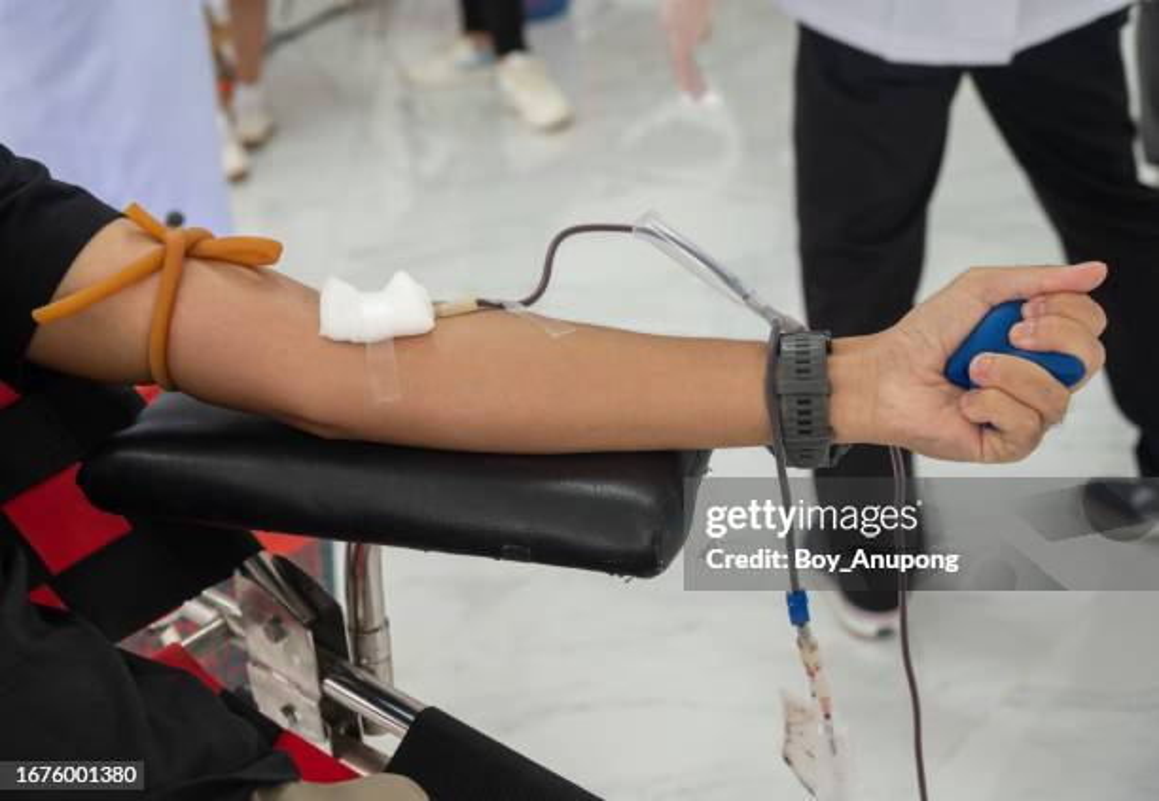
Less than 87 inches between the lens and the point at <680, 625>?
yes
Less than 27 inches between the lens and the point at <1065, 93>?
no
Less than 20 inches between the lens and the white cotton ball at pixel <375, 311>?
no
